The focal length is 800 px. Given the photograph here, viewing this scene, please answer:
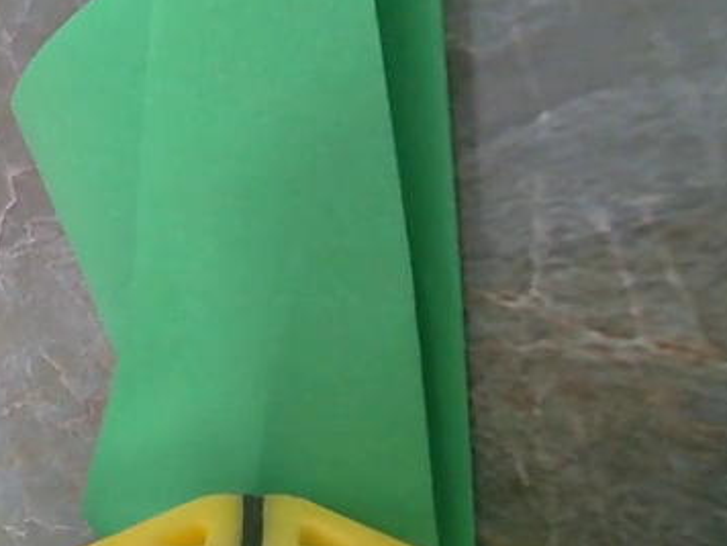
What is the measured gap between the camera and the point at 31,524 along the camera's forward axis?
0.169 meters

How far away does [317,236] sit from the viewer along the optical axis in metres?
0.079

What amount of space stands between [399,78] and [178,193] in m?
0.027

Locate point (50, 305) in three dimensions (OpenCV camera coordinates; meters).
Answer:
(-0.055, 0.006, 0.136)

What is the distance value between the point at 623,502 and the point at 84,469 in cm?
10.2

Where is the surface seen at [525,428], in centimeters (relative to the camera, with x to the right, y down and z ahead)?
(1.6, 1.6, 8.5)

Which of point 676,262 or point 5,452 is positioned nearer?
point 676,262

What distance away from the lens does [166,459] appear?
10.3 centimetres

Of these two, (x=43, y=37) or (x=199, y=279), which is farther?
(x=43, y=37)

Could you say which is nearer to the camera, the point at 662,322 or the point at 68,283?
the point at 662,322

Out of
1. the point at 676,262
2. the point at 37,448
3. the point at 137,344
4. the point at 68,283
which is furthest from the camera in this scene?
the point at 37,448

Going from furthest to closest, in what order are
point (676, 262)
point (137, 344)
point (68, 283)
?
point (68, 283), point (137, 344), point (676, 262)

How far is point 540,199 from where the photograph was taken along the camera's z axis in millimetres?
76

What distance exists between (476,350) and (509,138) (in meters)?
0.023

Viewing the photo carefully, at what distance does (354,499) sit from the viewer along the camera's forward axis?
0.090 m

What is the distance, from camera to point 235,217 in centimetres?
8.2

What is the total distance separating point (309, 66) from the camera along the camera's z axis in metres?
0.074

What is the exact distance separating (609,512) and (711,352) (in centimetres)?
2.1

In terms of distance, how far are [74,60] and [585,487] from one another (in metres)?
0.082

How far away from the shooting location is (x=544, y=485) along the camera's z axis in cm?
8.6

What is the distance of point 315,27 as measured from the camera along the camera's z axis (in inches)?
2.85

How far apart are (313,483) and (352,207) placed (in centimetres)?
3.3

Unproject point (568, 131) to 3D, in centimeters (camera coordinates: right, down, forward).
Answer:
(1.8, -1.2, 7.2)
